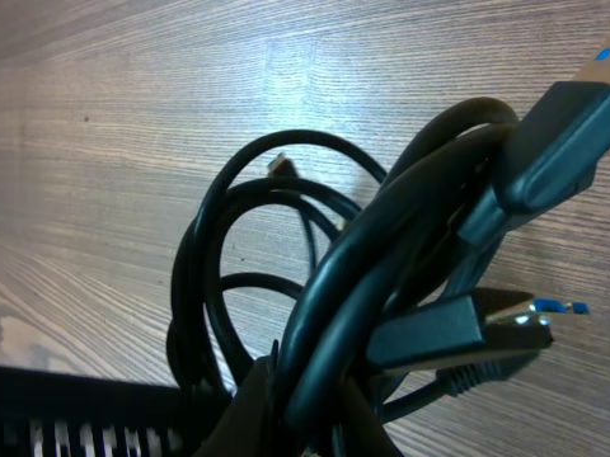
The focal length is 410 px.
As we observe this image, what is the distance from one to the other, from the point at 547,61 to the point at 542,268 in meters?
0.10

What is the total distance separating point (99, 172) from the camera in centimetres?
40.2

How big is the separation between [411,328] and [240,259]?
246 millimetres

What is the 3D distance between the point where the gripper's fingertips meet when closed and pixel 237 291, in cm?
22.4

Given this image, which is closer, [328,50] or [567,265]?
[567,265]

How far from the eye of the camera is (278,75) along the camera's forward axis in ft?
0.92

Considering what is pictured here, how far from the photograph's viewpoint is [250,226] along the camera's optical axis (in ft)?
0.99

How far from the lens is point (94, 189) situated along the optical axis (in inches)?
16.10

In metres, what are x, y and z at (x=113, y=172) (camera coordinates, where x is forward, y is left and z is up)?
(0.390, 0.182, 0.054)

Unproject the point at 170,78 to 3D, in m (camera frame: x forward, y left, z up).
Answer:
(0.341, 0.111, 0.125)

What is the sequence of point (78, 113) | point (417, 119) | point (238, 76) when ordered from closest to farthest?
1. point (417, 119)
2. point (238, 76)
3. point (78, 113)

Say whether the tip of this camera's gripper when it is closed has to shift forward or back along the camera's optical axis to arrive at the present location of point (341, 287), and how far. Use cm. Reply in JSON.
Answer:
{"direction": "back", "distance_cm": 3.4}

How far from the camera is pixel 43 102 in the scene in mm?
455

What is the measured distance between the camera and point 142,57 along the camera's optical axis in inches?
14.12

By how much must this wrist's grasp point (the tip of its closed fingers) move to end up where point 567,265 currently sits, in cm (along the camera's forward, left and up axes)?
(10.1, -12.6, 1.7)

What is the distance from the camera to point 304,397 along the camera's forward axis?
62 mm

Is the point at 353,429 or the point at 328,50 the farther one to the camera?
the point at 328,50

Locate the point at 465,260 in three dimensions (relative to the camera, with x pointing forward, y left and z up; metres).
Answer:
(0.073, -0.029, -0.006)

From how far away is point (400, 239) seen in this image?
62 millimetres

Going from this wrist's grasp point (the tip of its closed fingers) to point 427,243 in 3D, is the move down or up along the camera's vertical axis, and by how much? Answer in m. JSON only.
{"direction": "up", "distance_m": 0.032}

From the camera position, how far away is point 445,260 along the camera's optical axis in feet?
0.23

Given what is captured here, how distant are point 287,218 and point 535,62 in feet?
0.55

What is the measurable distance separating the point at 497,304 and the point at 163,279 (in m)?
0.33

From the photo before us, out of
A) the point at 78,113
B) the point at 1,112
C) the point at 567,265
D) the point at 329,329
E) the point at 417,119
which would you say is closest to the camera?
the point at 329,329

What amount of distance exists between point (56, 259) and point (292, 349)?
48.0cm

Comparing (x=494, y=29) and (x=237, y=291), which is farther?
(x=237, y=291)

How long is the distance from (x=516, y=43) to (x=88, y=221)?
39.9 centimetres
